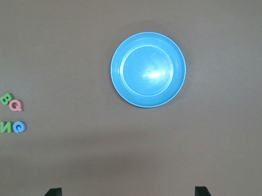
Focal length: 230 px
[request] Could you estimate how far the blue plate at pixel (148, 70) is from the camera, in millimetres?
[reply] About 606mm.
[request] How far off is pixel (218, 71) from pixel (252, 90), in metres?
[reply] Approximately 0.103m.
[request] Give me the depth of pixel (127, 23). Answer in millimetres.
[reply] Somewhere near 620mm.
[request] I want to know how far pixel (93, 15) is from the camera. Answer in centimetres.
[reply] It's about 62.9cm away.
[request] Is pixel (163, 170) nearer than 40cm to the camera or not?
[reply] No.
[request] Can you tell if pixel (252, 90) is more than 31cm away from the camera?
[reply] Yes.
